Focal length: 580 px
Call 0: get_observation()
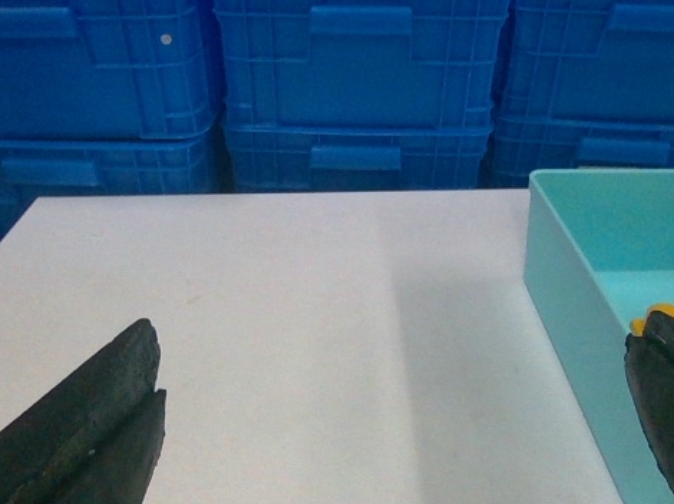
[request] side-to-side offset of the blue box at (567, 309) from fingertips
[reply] right: 140 millimeters
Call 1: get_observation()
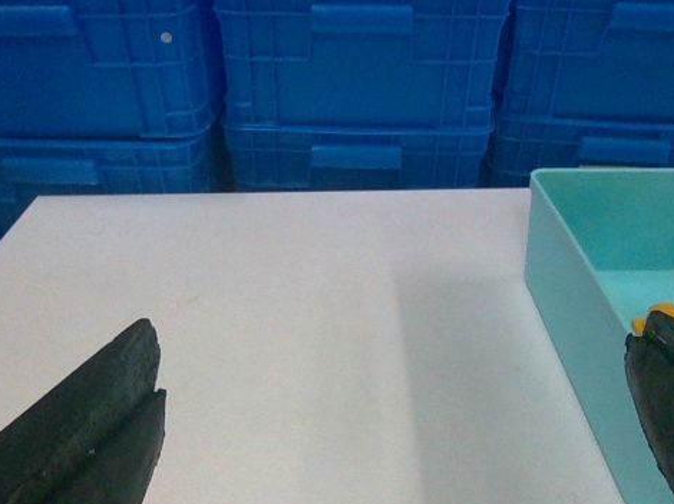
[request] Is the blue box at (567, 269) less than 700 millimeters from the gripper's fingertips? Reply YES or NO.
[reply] YES
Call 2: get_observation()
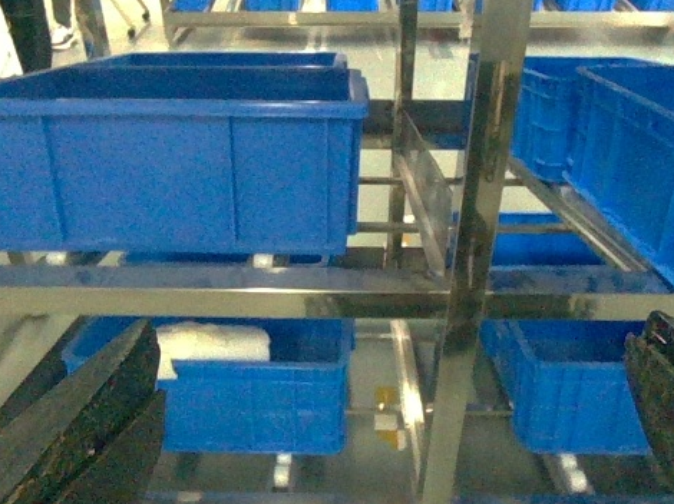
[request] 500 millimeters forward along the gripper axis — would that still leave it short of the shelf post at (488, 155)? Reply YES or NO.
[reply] NO
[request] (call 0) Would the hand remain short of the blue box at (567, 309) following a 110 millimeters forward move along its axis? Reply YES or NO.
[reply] YES
